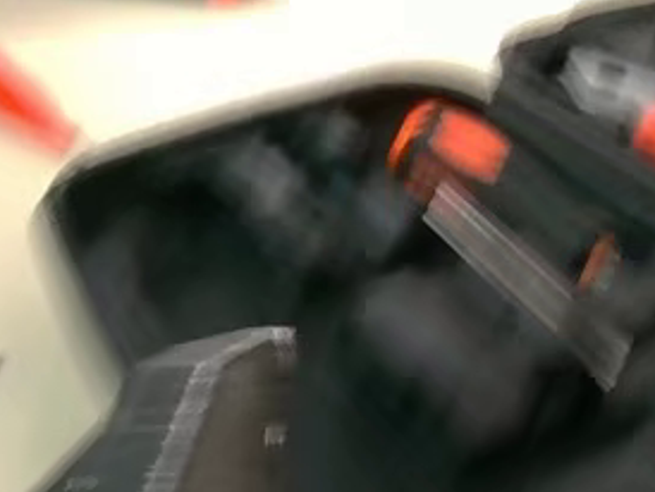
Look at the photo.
How far off is the point at (221, 438) from whoever took this picture? 7.6 cm
Which sits further from the lens, the point at (479, 421) or the point at (261, 125)? the point at (261, 125)
how far apart the point at (261, 125) and the point at (51, 139) 9.4 cm
Which is farther from the spot the photo was taken from, the point at (421, 285) or the point at (369, 161)? the point at (369, 161)
Which object, the point at (235, 228) or the point at (51, 139), has more distance to the camera? the point at (51, 139)
I need the actual distance from the point at (421, 285) to the point at (369, 161), not the on-screen one. 7.0 cm
